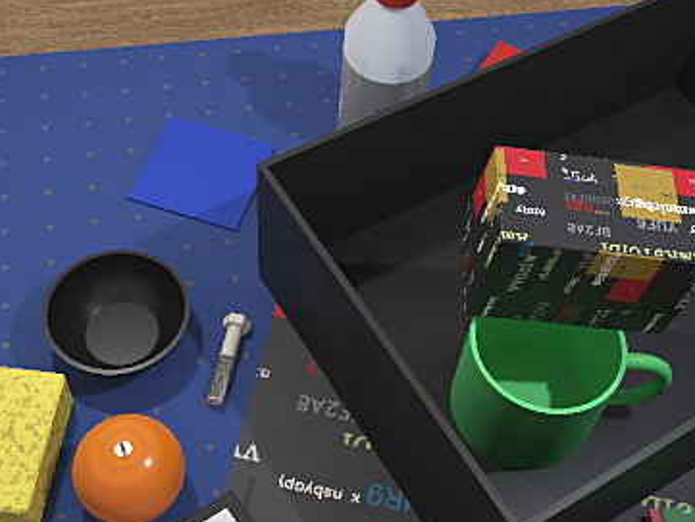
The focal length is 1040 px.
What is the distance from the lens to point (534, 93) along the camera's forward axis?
71.9 centimetres

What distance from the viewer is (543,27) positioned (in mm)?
865

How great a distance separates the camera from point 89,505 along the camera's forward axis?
579 mm

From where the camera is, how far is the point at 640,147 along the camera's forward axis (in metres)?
0.80

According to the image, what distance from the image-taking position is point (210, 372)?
2.197 feet

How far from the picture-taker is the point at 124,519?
57.8 centimetres
